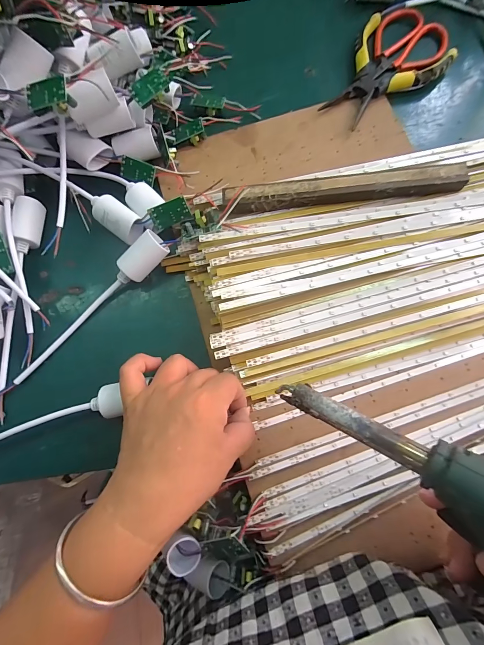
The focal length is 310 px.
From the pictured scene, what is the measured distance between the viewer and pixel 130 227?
0.288m

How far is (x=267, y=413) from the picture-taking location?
267 mm

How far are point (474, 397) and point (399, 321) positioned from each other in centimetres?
9.2

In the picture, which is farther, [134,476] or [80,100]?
[80,100]

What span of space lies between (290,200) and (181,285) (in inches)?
5.14

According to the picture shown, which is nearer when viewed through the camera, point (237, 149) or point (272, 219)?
point (272, 219)

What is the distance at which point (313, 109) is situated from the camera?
33.2 centimetres

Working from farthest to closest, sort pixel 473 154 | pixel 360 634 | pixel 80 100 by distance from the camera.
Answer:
pixel 473 154
pixel 80 100
pixel 360 634

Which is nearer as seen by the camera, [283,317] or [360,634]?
[360,634]

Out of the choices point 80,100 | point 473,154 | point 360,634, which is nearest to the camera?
point 360,634

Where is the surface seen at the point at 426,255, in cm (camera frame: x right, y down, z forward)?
(15.5, -5.6, 25.7)

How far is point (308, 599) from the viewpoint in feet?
0.620

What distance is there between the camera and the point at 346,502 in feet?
0.804

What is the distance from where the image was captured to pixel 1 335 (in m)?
0.274

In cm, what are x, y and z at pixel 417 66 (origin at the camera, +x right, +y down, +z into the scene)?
(18.6, -27.1, 32.6)

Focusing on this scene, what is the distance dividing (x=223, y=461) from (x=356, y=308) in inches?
6.21

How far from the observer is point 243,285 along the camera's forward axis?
25.4 cm

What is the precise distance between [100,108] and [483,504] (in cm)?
37.7

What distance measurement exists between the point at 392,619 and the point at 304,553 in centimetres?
8.0

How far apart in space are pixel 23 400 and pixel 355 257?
0.322 m

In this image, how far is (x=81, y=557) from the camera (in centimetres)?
17.5

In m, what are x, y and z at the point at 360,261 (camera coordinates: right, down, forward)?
(0.101, -0.052, 0.261)

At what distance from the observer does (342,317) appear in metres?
0.253
